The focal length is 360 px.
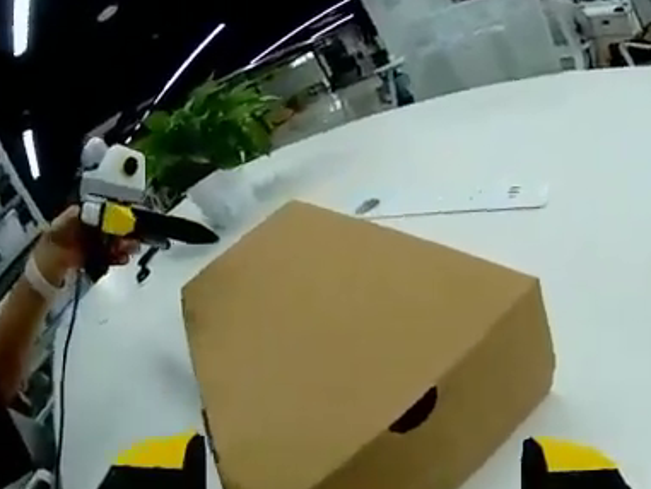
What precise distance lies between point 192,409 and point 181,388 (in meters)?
0.049

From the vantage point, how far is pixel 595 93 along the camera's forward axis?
478mm

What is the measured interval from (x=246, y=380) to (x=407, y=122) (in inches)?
30.73

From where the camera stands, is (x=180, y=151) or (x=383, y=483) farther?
(x=180, y=151)

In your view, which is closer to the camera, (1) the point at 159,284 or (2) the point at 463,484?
(2) the point at 463,484

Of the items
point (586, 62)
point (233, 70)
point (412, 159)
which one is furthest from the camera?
point (233, 70)

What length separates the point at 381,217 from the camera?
18.38 inches

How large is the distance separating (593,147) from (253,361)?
447 mm

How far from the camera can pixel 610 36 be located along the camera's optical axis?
1612 mm

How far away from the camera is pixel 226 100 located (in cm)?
75.0

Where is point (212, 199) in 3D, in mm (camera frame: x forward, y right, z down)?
(817, -265, -110)

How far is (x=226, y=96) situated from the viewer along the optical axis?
75.3 cm

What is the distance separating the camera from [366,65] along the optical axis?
17.427 feet

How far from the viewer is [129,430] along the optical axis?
0.360m

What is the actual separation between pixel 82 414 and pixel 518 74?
1227mm

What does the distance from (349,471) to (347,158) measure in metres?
0.744

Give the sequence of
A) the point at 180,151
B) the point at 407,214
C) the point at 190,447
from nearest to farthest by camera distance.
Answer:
the point at 190,447, the point at 407,214, the point at 180,151

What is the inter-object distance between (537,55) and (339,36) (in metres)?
5.263

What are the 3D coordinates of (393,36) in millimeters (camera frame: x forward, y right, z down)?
(4856, 994, -3255)

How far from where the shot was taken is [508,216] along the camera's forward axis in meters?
0.330

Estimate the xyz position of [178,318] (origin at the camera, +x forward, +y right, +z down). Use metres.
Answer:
(0.547, -0.242, 0.117)

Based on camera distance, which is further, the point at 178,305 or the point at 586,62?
the point at 586,62

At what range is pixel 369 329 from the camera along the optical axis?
15.9 centimetres
